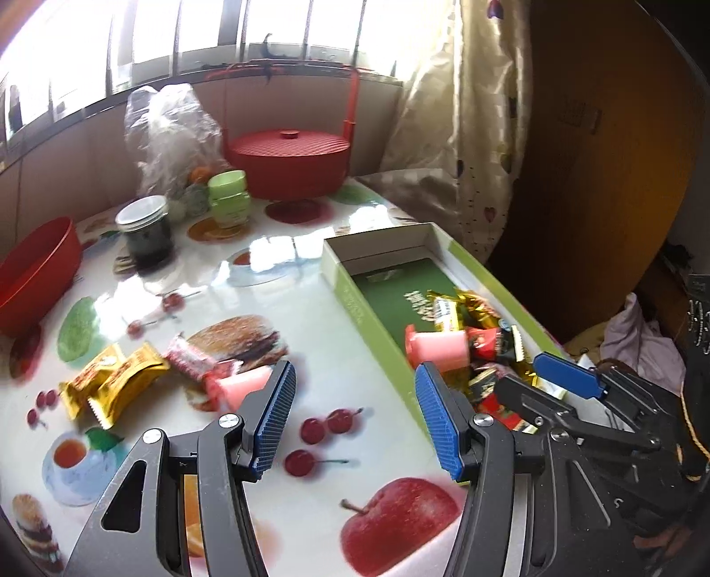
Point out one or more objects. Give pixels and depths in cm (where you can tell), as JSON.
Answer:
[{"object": "green snack box", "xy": [364, 311], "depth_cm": 21.0}, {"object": "red-pink wrapped candy", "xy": [191, 355], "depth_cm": 17.3}, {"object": "red bowl", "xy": [31, 275]}, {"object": "pink jelly cup", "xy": [439, 349], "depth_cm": 17.9}, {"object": "curtain", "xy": [466, 133], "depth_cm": 52.0}, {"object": "plastic bag", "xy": [169, 133], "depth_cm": 25.8}]

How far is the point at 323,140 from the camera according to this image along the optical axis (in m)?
0.41

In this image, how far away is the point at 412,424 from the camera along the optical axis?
0.18 m

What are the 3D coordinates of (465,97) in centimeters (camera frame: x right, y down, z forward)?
(26.7, -47.4, 47.5)

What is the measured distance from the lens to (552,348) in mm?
203

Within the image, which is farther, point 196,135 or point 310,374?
point 196,135

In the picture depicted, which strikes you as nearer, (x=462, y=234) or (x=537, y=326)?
(x=537, y=326)

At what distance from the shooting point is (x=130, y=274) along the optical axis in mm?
242

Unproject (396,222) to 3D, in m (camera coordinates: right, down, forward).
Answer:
(0.063, -0.109, 0.378)

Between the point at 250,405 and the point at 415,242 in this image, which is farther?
the point at 415,242

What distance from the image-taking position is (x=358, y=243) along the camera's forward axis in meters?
0.28

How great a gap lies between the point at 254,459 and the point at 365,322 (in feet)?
0.52

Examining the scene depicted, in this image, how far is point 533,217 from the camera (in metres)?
0.76

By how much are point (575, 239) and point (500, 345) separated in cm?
78.0

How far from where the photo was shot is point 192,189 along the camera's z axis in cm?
31.8

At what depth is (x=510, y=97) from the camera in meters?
0.43

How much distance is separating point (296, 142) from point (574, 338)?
3.303 feet

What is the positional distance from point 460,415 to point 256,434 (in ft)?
0.21
